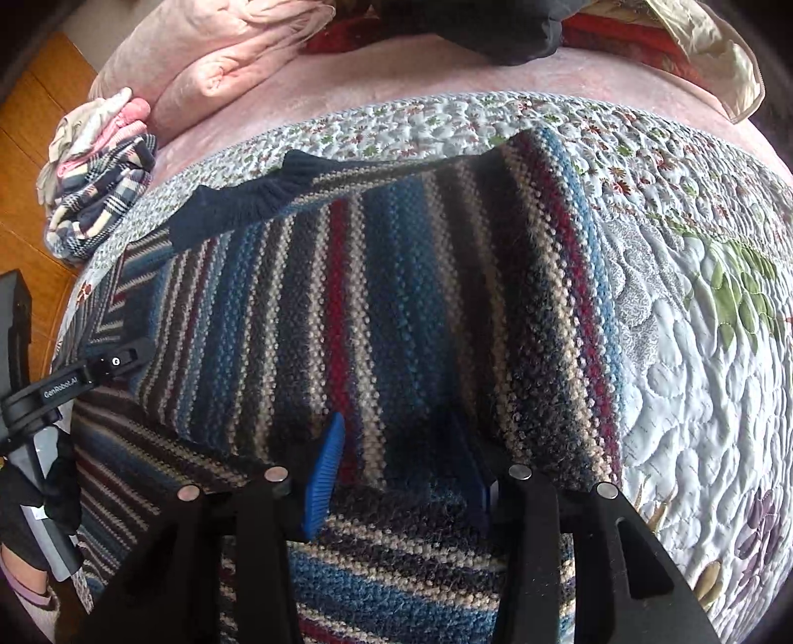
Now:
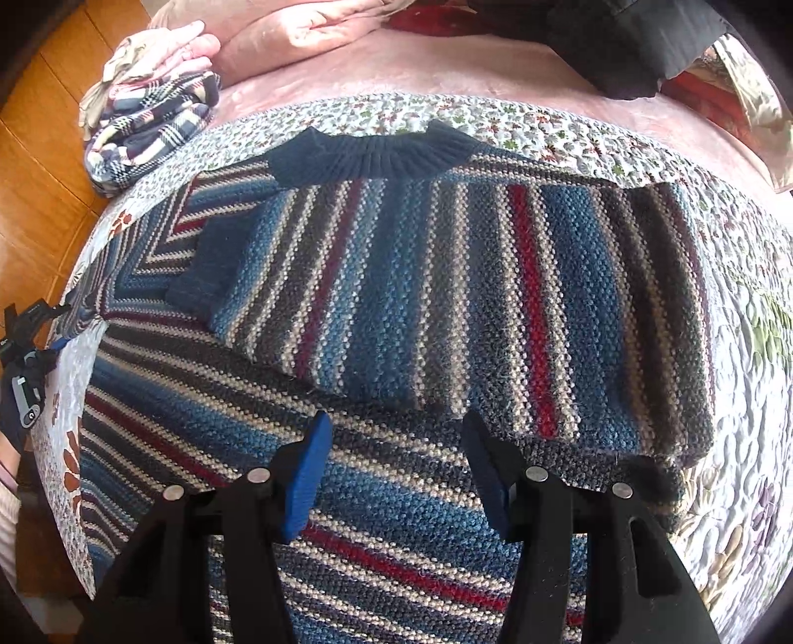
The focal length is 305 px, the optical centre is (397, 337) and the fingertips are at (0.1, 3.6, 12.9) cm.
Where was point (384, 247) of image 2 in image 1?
[221, 302]
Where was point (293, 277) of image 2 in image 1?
[170, 340]
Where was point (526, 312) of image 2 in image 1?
[326, 349]
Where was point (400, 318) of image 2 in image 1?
[227, 369]
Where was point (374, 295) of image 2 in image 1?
[212, 350]
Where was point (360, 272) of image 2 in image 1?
[205, 329]
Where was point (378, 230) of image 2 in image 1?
[219, 285]
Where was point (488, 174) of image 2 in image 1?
[325, 195]
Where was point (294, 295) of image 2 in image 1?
[170, 357]
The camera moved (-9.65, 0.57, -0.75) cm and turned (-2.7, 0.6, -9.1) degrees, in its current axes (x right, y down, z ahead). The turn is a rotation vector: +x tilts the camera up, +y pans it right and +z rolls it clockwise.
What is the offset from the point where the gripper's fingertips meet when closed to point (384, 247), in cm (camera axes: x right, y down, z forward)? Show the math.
In image 1: (221, 302)
Lens distortion: too large to triangulate
Depth ≈ 16.9 cm
Right of the camera = (x − centre x) × depth / focal length = (384 − 397) × 16.9 / 305 = -0.7 cm
Down from the camera = (y − centre y) × depth / focal length = (247 − 337) × 16.9 / 305 = -5.0 cm
Offset = (right, down, depth) − fingertips = (-0.7, -5.0, 16.9) − (0.1, 3.6, 12.9) = (-0.8, -8.6, 4.0) cm
Between the fingers? no
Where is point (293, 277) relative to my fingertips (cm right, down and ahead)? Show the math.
In image 1: (170, 340)
Lens distortion: too large to triangulate
Depth ≈ 17.6 cm
Right of the camera ≈ -6.3 cm
Down from the camera ≈ -3.7 cm
Offset = (right, down, depth) − fingertips = (-6.3, -3.7, 17.6) − (0.1, 3.6, 12.9) = (-6.4, -7.3, 4.7) cm
Between the fingers? no
